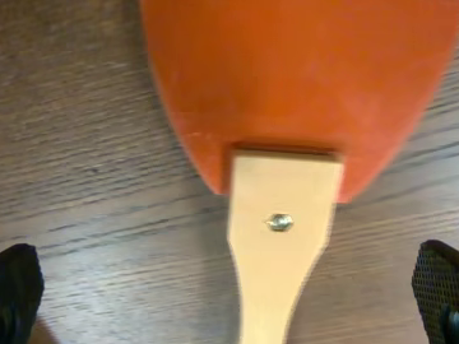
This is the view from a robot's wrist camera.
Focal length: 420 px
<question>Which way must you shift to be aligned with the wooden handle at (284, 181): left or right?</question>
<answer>right</answer>
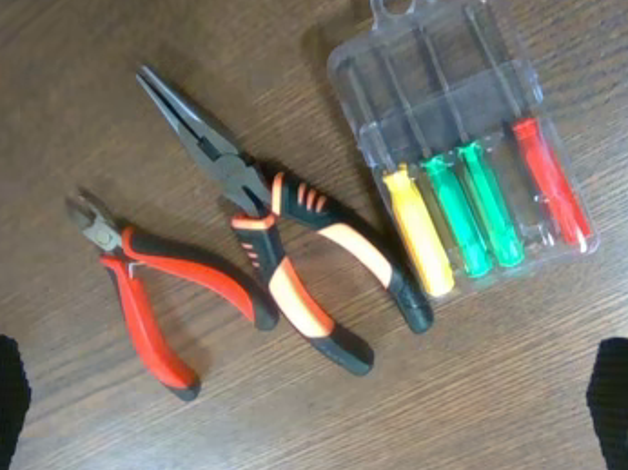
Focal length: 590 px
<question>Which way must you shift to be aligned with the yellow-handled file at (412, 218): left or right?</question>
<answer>right</answer>
